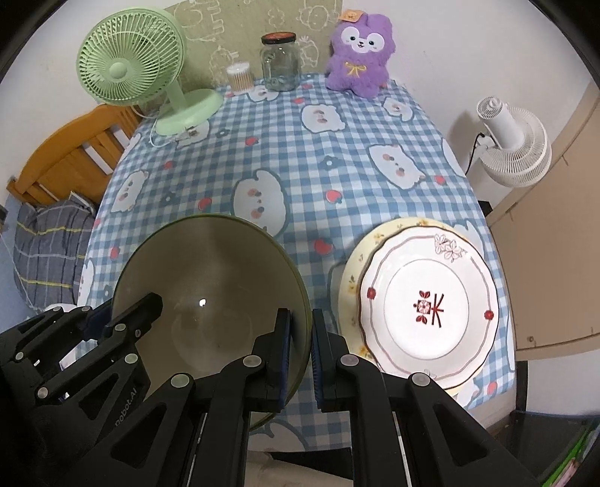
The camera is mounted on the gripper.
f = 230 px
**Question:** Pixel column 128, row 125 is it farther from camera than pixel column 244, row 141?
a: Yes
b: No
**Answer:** a

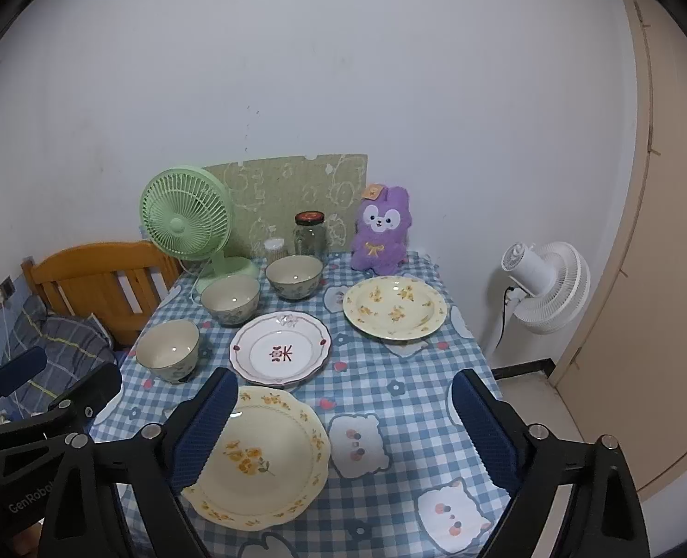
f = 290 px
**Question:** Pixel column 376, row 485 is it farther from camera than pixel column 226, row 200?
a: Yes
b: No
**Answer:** b

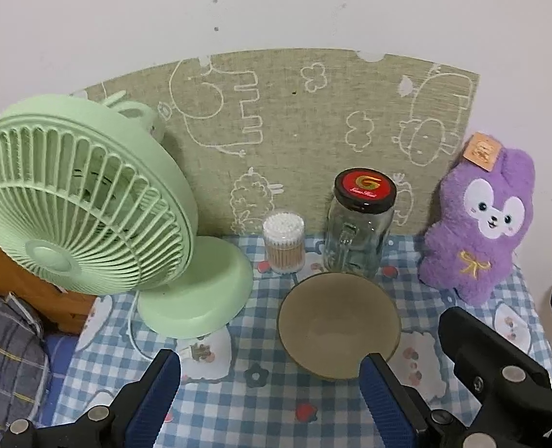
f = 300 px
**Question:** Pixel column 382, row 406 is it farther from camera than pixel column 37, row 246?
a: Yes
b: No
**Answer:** b

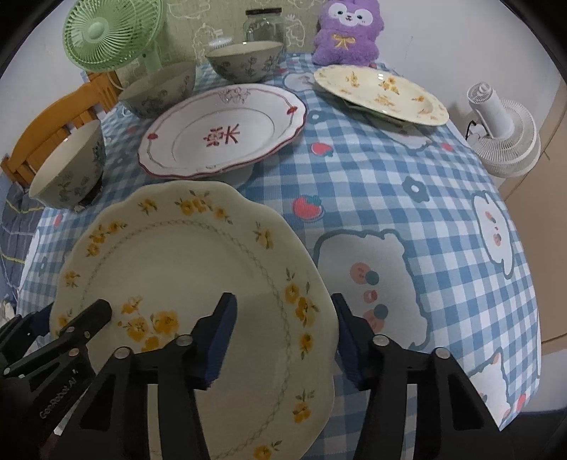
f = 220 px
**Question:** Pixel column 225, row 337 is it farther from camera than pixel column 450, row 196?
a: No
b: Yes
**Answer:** a

